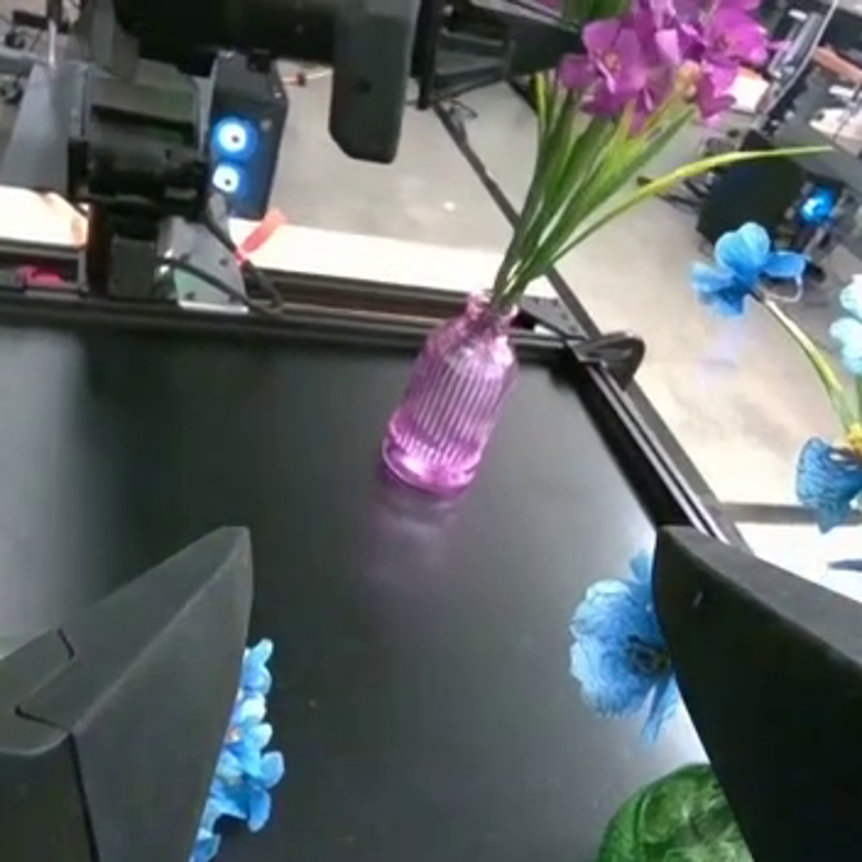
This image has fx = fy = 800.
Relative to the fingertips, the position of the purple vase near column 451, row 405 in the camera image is higher.
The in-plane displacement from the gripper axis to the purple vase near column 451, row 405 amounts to 0.021 m right and 0.097 m down.
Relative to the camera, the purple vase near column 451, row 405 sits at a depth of 0.476 m.
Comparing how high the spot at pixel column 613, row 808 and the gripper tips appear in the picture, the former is lower.
